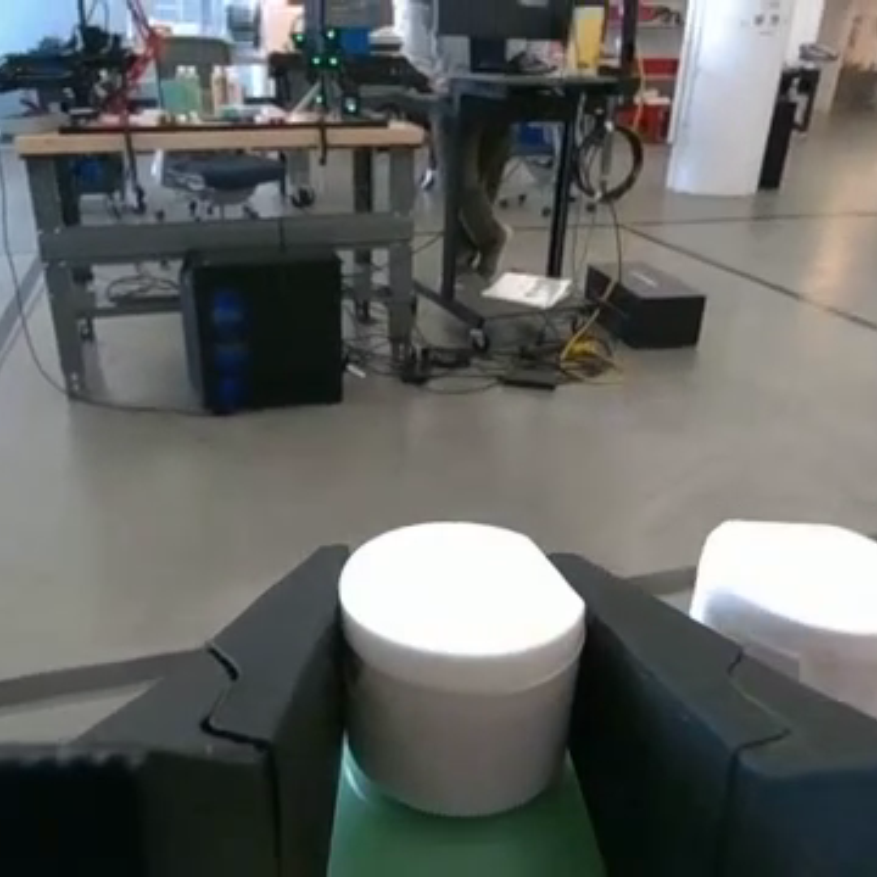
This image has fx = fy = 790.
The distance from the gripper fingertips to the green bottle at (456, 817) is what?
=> Something like 3.3 cm.
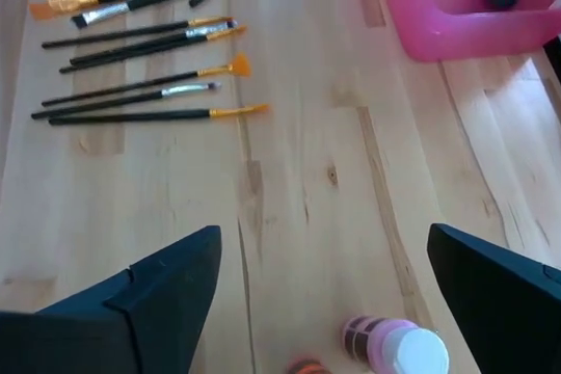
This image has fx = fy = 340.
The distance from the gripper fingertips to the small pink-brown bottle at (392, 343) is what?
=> Something like 9.4 cm.
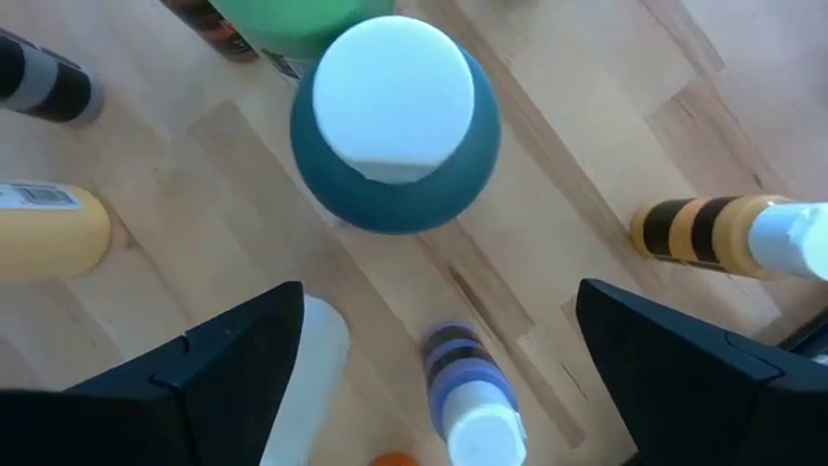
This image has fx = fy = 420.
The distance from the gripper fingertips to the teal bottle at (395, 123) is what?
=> Something like 5.5 cm.
